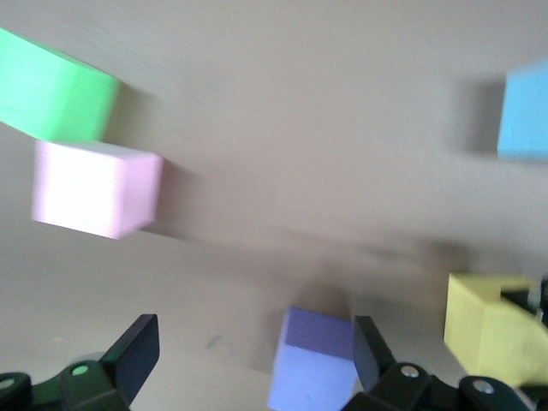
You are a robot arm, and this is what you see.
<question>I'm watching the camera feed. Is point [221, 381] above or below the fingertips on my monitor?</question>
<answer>Below.</answer>
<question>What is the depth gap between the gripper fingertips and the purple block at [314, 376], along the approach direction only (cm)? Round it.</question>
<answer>8 centimetres.</answer>
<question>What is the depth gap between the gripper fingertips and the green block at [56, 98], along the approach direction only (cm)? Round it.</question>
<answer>8 centimetres.</answer>
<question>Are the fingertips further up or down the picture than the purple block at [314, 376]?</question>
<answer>Up.</answer>
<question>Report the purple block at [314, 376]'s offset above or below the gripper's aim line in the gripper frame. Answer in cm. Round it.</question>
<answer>Down by 7 centimetres.</answer>
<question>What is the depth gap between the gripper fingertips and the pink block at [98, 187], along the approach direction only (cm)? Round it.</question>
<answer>7 centimetres.</answer>
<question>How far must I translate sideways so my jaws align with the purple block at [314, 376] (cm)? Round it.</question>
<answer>Right by 4 centimetres.</answer>
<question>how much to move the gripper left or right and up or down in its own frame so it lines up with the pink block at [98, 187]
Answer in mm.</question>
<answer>Left by 115 millimetres / up by 71 millimetres.</answer>
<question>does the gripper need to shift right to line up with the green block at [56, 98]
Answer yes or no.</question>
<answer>No.</answer>
